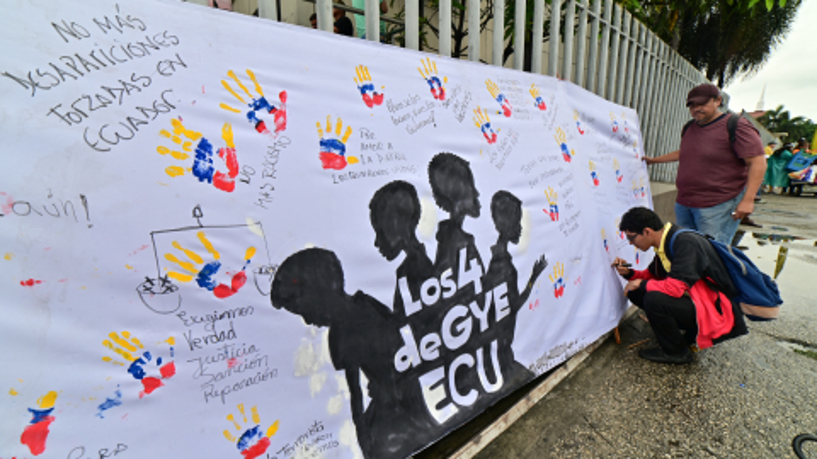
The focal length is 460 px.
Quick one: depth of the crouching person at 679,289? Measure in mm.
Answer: 2502
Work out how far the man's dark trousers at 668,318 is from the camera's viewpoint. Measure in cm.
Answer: 257.5
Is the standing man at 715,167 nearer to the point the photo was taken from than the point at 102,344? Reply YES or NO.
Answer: NO
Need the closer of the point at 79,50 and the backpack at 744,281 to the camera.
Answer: point at 79,50
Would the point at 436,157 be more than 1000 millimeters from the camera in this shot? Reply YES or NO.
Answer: YES
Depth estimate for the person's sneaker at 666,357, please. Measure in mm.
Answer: 2645
